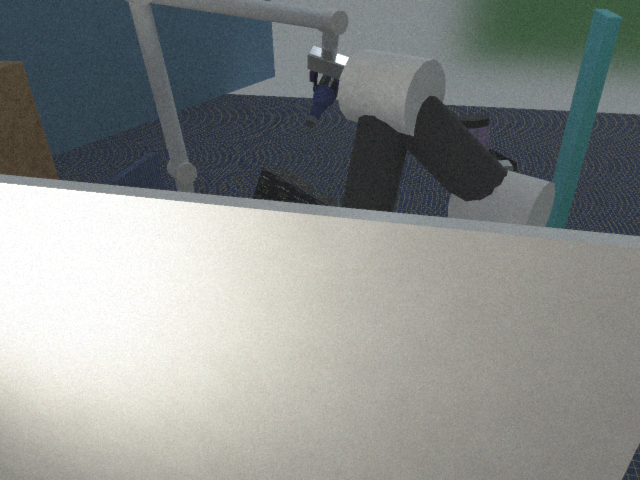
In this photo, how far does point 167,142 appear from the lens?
1185 mm

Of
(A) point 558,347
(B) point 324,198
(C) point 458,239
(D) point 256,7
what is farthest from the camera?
(D) point 256,7

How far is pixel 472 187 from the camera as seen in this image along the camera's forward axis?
0.721 m

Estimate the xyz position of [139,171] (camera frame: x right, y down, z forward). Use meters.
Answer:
(-0.453, -0.172, 1.255)

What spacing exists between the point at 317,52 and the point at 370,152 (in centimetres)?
66.0

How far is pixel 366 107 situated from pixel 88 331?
1.577ft

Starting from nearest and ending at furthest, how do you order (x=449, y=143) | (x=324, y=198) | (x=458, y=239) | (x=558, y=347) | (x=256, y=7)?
1. (x=458, y=239)
2. (x=558, y=347)
3. (x=449, y=143)
4. (x=324, y=198)
5. (x=256, y=7)

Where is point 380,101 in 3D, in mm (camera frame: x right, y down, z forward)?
(84, -193, 696)

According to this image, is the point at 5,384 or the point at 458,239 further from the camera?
the point at 5,384

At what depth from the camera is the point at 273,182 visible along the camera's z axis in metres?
1.064

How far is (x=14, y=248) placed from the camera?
0.587m

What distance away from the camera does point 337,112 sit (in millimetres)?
5154

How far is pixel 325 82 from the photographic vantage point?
1397 millimetres

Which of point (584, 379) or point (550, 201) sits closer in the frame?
point (584, 379)

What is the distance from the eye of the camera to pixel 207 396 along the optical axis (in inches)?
25.32

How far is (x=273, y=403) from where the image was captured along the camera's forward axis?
618 mm

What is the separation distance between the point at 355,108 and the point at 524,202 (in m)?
0.274

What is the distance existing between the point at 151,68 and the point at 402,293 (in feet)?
2.819

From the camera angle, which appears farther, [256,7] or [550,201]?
[256,7]

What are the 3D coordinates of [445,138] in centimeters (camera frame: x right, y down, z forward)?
(17.8, -14.4, 70.9)

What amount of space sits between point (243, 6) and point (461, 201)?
2.217 ft

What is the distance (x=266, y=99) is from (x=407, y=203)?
2.854 meters

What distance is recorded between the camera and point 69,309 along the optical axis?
2.035 ft
